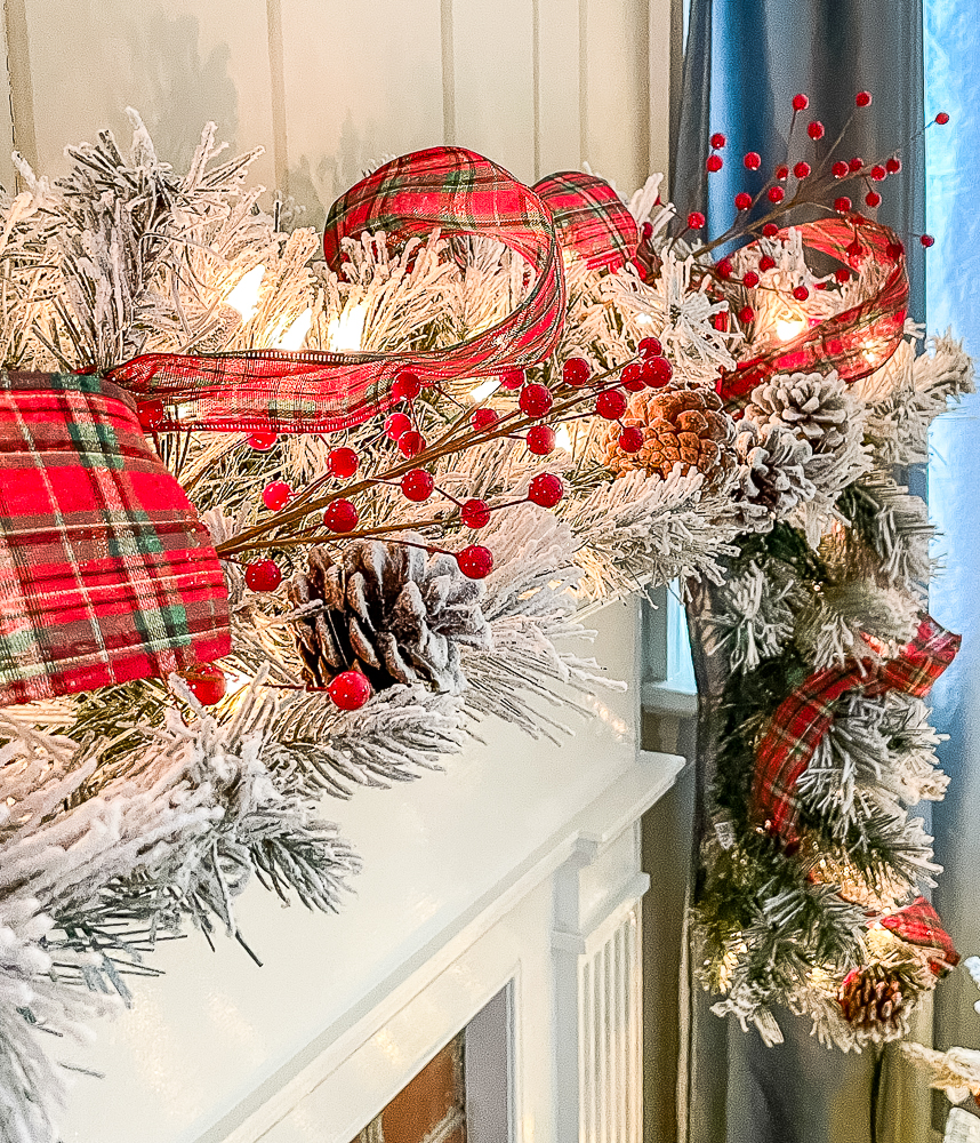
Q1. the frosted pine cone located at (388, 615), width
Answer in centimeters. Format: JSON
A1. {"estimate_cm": 7.0}

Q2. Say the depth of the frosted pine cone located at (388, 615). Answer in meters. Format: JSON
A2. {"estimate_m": 0.492}

